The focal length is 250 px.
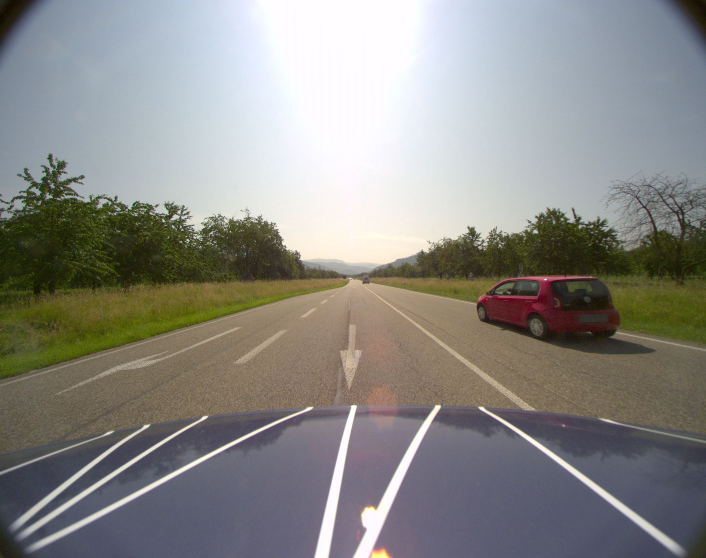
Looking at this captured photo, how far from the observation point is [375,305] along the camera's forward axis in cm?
1540

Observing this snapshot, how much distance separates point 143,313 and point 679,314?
589 inches

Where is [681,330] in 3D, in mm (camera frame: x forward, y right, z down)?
(3423, 4520, 673)

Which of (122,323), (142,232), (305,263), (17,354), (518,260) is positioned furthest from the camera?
(305,263)

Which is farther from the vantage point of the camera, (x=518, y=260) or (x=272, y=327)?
(x=518, y=260)

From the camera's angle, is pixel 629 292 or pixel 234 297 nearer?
pixel 629 292

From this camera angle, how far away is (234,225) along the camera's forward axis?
33275mm

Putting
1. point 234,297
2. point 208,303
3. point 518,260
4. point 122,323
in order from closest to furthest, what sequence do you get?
point 122,323 < point 208,303 < point 234,297 < point 518,260

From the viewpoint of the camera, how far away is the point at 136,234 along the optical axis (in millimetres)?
20353

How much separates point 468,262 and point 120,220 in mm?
39173

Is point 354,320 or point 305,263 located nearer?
point 354,320

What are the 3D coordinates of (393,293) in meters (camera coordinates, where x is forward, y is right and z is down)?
(25.69, 4.09, 1.20)

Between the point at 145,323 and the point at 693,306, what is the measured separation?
14.6m

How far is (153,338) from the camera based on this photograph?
7.70m

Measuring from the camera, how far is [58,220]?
13.9 meters

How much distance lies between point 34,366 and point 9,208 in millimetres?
25511

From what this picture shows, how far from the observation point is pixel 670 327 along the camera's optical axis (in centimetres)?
347

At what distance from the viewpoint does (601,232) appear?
28077 mm

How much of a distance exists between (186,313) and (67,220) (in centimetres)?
891

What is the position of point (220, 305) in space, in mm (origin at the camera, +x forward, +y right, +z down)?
(15748, -8531, 1490)

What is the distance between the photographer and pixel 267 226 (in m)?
36.6

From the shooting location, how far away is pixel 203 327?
943 cm

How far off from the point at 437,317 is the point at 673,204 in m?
27.3
